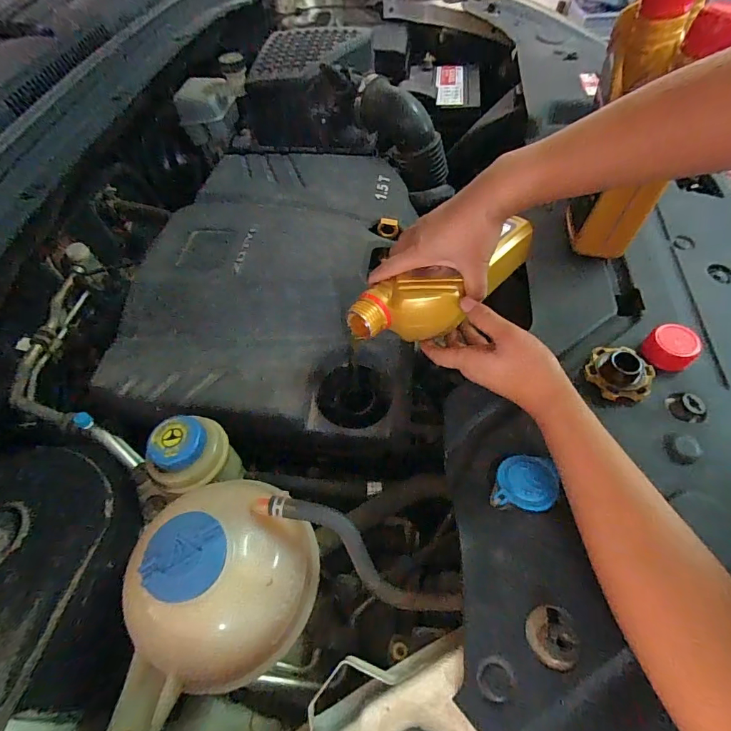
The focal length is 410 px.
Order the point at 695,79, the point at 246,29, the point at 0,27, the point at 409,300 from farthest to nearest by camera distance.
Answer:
1. the point at 246,29
2. the point at 0,27
3. the point at 409,300
4. the point at 695,79

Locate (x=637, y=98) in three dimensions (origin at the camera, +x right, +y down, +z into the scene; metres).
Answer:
(0.207, -0.203, 0.311)

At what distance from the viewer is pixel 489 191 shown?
0.370 m

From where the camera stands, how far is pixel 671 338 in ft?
1.379

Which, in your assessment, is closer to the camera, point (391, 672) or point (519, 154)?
point (391, 672)

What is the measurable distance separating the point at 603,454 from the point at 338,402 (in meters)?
0.325

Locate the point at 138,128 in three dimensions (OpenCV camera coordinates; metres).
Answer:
(-0.470, -0.490, 0.848)

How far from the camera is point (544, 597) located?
30.6 centimetres

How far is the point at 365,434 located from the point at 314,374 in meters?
0.101

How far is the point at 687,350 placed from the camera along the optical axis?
1.346ft

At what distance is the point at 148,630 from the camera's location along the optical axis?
31.6 cm

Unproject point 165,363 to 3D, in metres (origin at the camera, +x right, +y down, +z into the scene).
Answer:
(-0.261, -0.003, 0.535)

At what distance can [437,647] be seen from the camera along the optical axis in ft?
1.032

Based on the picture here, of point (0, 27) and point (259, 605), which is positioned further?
point (0, 27)

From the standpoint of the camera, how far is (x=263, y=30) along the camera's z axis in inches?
39.09

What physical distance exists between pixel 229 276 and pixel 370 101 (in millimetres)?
457

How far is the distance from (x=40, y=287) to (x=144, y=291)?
11.46 inches

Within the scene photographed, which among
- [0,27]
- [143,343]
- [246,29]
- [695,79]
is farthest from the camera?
[246,29]

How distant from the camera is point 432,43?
1.007 meters

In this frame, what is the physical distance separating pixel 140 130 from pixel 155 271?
0.471 meters

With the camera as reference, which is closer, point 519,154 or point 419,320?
point 519,154

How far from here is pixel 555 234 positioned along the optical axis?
0.518 m

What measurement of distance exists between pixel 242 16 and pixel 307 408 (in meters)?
0.985
